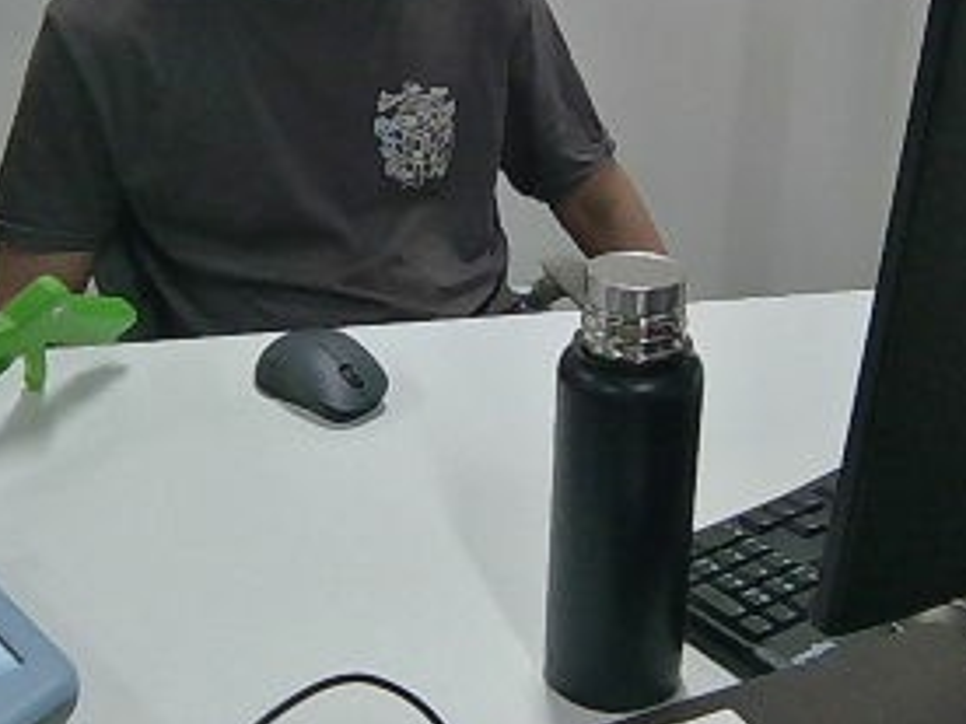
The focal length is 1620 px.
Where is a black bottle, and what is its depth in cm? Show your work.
Position in the image: (631, 375)
Edges: (555, 477), (692, 485)
Apparent size = √((692 - 555)² + (485 - 477)²) = 137 px
Real size ≈ 6.5 cm
Depth = focal length × real size / apparent size = 1620 × 6.5 / 137 = 76.9 cm
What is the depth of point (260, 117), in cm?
141.4
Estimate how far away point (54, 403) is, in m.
1.099
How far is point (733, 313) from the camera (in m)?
1.273
